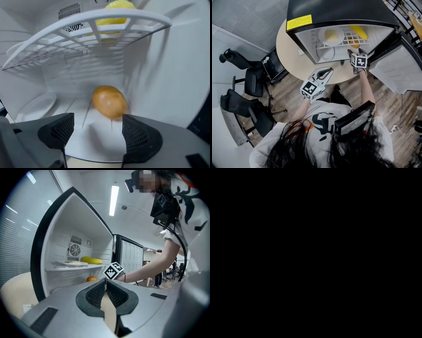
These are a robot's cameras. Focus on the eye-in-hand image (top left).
Depth of the surface at column 115, row 33 from the viewer? A rough figure will do. 9 centimeters
Tell me the distance between the camera and the empty white plate @ column 37, row 105. A rough figure will do. 14 centimeters
Estimate how far from the lens the surface at column 135, row 76 is. A rough figure will do. 13 centimeters
whats closer to the camera the surface at column 108, row 64 or the surface at column 67, row 35 the surface at column 67, row 35
